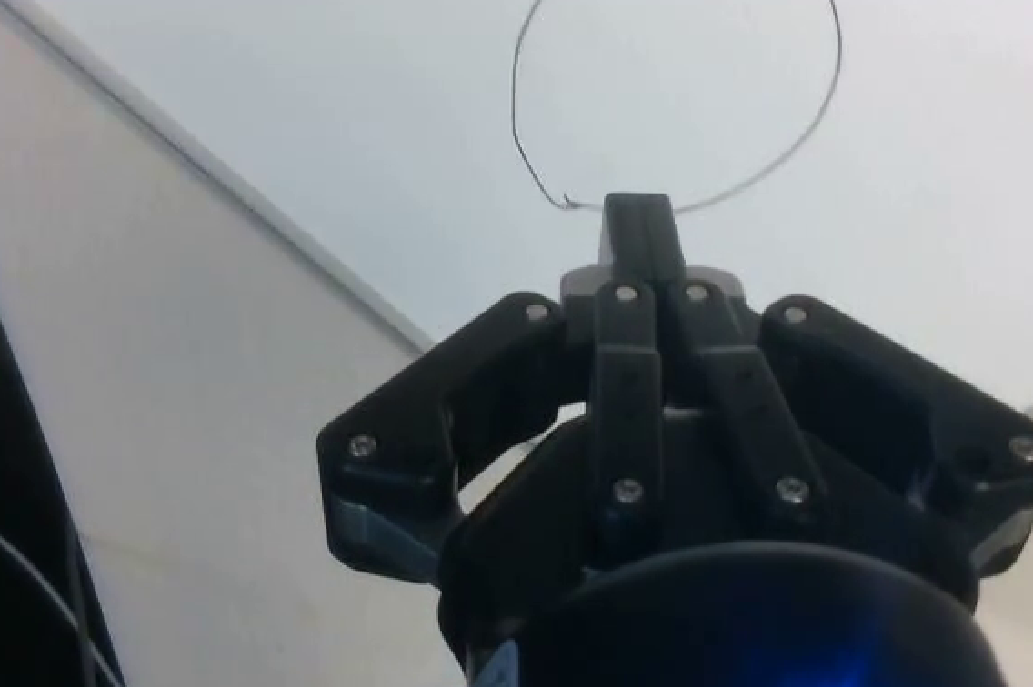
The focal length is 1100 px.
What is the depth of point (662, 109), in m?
0.505
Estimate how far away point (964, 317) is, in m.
0.576
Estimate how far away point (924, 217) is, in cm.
53.6
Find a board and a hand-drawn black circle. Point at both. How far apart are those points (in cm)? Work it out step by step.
Board: at (937, 182), depth ≈ 52.3 cm
Hand-drawn black circle: at (679, 73), depth ≈ 49.4 cm
Gap in the image plane ≈ 13.3 cm
Depth gap = 52.3 - 49.4 = 2.9 cm
Total distance = sqrt(gap in the image plane^2 + depth gap^2) = sqrt(13.3^2 + 2.9^2) = 13.6 cm
